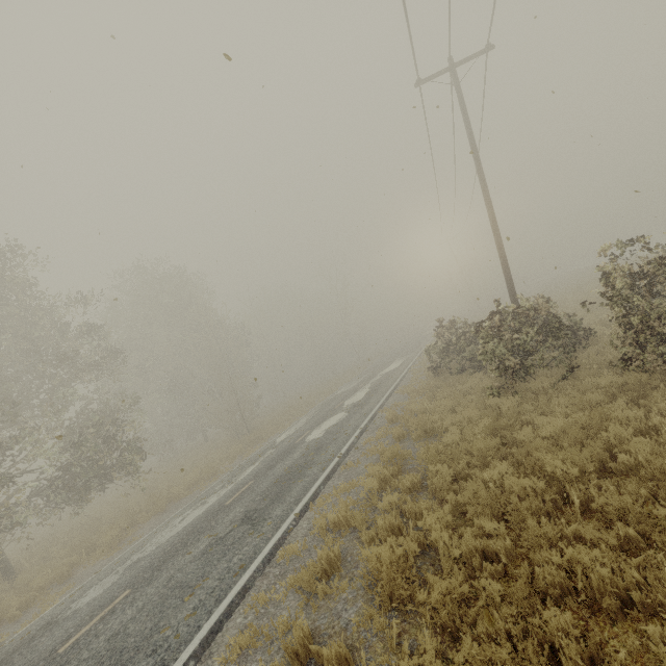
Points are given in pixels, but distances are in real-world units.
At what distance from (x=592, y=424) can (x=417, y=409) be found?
7531 mm

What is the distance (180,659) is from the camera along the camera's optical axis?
5.12 m

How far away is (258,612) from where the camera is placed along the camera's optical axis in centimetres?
561

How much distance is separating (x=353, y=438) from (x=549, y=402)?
6887mm

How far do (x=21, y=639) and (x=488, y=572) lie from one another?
10976mm

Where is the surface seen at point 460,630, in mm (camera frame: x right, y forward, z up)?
(1447, 3779, -3372)

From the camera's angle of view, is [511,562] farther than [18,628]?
No

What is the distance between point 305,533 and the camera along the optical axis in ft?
24.8

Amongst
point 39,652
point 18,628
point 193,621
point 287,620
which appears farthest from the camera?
point 18,628

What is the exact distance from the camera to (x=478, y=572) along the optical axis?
174 inches

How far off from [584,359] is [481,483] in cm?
629

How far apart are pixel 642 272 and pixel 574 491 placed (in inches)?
211

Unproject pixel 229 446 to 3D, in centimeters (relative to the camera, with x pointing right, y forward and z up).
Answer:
(-754, 2423, -829)

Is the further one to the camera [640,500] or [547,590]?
[640,500]

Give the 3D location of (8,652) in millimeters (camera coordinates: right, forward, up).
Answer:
(-7388, 7590, -7293)

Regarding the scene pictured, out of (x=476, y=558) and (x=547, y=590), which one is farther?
(x=476, y=558)

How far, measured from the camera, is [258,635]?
5.10 metres

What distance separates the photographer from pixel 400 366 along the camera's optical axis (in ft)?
87.9

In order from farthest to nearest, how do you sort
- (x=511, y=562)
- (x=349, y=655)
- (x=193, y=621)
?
(x=193, y=621), (x=511, y=562), (x=349, y=655)

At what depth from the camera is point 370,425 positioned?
554 inches

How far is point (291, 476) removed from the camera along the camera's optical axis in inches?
444

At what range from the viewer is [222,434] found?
111 feet
